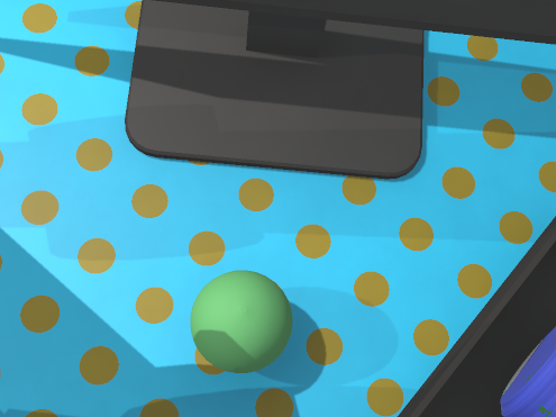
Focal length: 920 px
I'd like to know which is nearer the camera: the spot at pixel column 170, row 7 or the ball at column 240, row 322.
ball at column 240, row 322
Is the spot at pixel column 403, row 134 more remote from the camera than the spot at pixel column 528, row 383?
Yes.
How far back from the lens is the spot at pixel column 550, row 34? Use millimeters. Leave out the unit.
621
Distance from the spot at pixel column 103, row 283 to the ball at column 240, row 322? Use millimeters. Leave out the unit.
120
At what distance from the camera does the spot at pixel column 103, row 283 appear? Use millimeters. Leave out the unit.
641
How far away does the spot at pixel column 336, row 405 sit from the point where this was shot? Use millimeters. Leave out the unit.
624
